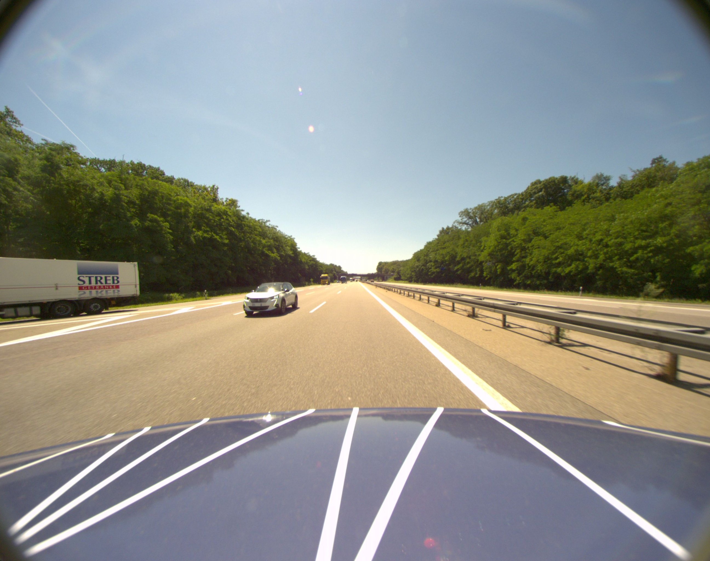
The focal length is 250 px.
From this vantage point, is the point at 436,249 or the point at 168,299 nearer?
the point at 168,299

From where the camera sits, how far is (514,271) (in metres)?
44.6

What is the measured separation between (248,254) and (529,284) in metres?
52.4

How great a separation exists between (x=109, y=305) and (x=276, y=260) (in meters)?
49.5

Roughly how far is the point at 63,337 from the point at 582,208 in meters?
56.3

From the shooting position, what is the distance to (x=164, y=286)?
30897 mm

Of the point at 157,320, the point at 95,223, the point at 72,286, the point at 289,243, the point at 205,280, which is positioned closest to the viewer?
the point at 157,320

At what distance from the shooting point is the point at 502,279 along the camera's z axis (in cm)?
4748

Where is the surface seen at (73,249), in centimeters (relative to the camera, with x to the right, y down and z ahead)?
(-2754, -327, 2431)

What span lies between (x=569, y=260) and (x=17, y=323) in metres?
51.9

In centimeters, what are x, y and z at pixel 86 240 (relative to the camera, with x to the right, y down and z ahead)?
(-2632, -418, 2431)

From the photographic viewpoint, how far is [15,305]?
1260 cm

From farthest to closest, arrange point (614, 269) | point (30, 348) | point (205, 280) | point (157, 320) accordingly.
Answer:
1. point (205, 280)
2. point (614, 269)
3. point (157, 320)
4. point (30, 348)

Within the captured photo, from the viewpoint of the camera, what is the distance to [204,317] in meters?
12.6

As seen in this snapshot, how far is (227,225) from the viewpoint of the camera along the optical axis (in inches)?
1672

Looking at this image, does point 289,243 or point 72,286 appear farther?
point 289,243

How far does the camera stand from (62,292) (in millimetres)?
14142

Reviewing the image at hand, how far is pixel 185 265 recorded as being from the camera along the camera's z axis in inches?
1313

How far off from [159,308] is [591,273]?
164 feet

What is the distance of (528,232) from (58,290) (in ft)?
180

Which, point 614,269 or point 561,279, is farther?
point 561,279

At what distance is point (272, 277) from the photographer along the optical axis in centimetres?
6289

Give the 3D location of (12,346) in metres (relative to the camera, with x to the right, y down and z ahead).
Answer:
(-10.20, 1.88, 7.40)
